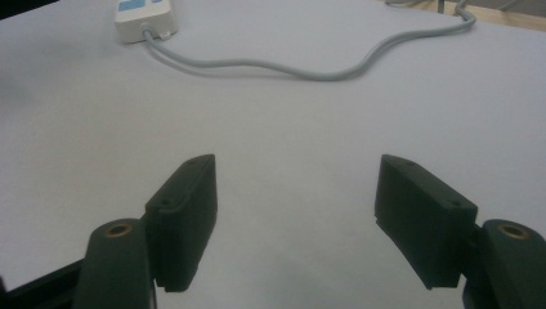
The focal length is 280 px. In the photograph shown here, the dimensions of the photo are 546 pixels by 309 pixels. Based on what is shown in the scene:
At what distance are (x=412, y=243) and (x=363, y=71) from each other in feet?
0.772

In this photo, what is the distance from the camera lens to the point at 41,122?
262 millimetres

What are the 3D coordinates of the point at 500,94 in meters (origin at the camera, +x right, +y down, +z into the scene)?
(0.204, -0.054, 0.249)

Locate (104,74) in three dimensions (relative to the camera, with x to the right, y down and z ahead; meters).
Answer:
(-0.186, -0.089, 0.308)

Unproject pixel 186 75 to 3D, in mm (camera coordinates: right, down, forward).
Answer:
(-92, -84, 296)

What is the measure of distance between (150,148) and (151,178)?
1.24 inches

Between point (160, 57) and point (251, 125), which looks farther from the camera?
point (160, 57)

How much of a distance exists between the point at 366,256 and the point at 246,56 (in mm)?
241

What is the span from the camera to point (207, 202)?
0.290 ft

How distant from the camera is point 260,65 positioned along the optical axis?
294 mm

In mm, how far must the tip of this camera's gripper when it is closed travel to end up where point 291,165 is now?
100

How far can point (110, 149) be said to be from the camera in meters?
0.234

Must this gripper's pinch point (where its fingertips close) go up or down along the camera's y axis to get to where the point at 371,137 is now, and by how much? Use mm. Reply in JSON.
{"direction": "up", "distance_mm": 20}

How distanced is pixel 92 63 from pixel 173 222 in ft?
1.118

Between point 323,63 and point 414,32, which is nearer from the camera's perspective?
point 323,63

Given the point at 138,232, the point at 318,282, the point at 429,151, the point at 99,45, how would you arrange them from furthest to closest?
the point at 99,45
the point at 429,151
the point at 318,282
the point at 138,232

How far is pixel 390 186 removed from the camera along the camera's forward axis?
0.298ft

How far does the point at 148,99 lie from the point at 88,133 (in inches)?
2.40

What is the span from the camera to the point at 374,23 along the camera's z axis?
0.342m

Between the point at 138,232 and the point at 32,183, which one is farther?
the point at 32,183

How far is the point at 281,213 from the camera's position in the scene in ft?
0.616

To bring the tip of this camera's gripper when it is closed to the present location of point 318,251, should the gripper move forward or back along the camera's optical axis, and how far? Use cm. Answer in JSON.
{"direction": "forward", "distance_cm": 5.8}

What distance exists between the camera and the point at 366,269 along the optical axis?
0.161 metres

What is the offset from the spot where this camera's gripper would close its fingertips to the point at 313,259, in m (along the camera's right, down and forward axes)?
(0.016, 0.056, 0.055)

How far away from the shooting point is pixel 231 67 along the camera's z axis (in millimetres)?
301

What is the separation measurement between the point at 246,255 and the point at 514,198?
179 millimetres

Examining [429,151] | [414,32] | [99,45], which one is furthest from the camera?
[99,45]
